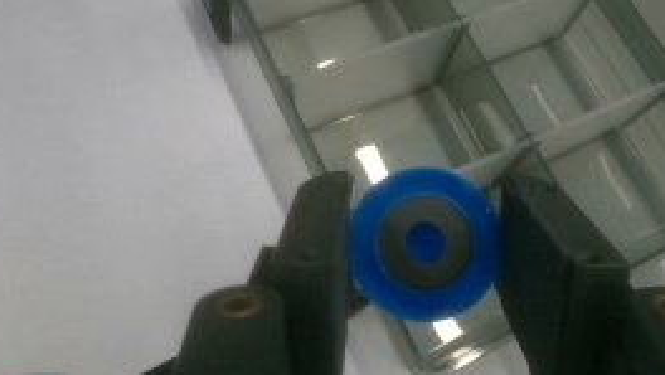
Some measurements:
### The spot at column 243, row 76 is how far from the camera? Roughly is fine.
About 22 centimetres.

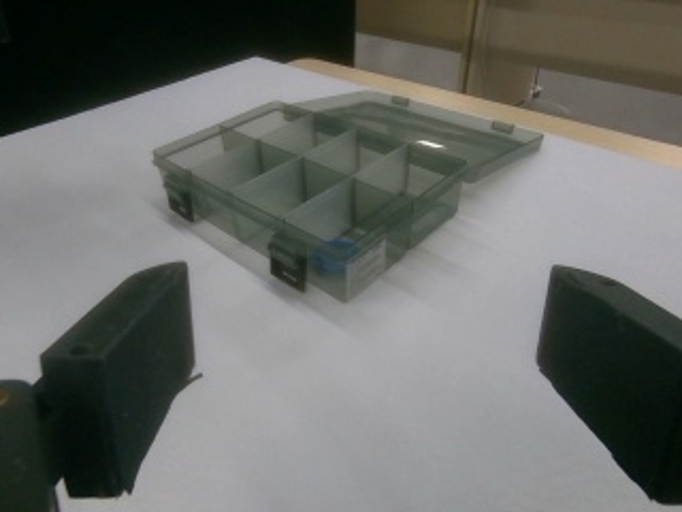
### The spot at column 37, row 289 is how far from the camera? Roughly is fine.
About 29 centimetres.

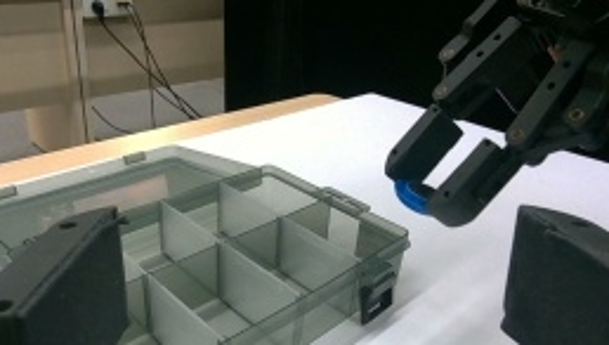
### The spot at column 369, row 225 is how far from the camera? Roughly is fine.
About 34 centimetres.

